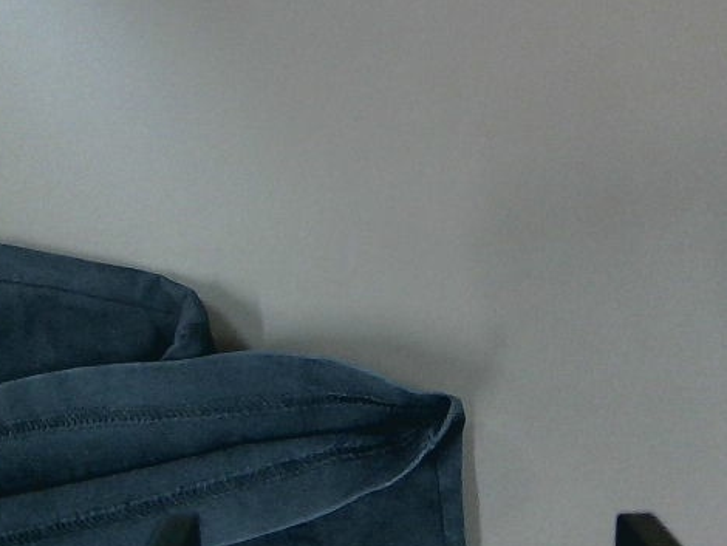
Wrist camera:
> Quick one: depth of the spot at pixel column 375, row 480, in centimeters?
24.8 cm
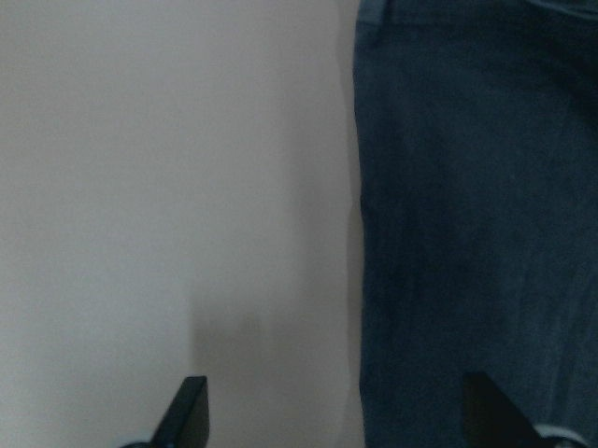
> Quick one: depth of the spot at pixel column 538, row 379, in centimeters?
25.4 cm
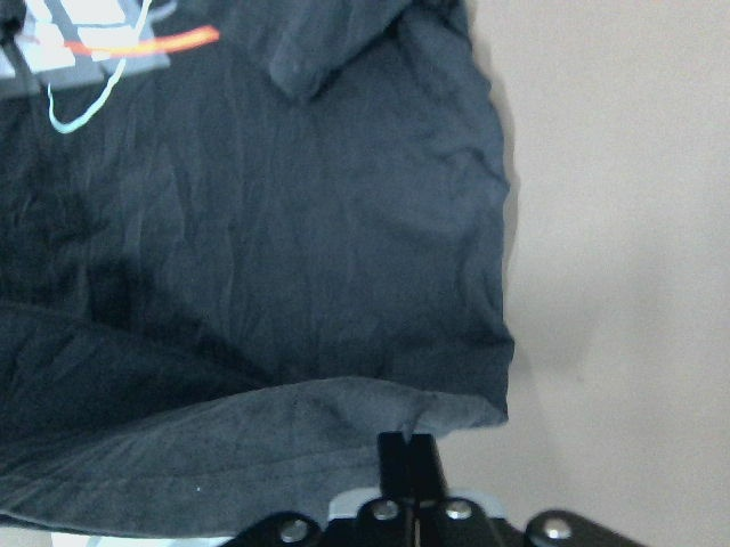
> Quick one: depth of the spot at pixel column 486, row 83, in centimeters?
31.0 cm
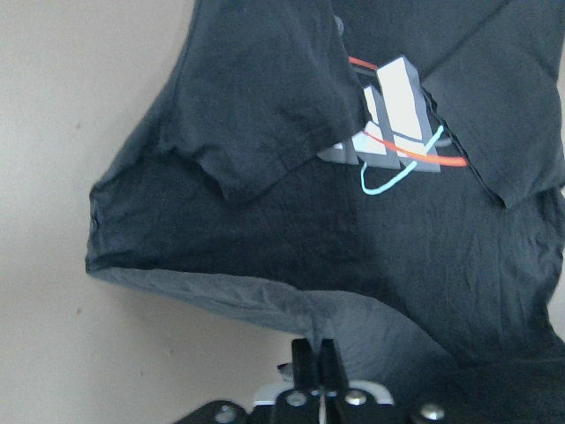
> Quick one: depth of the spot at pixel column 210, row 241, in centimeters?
36.9 cm
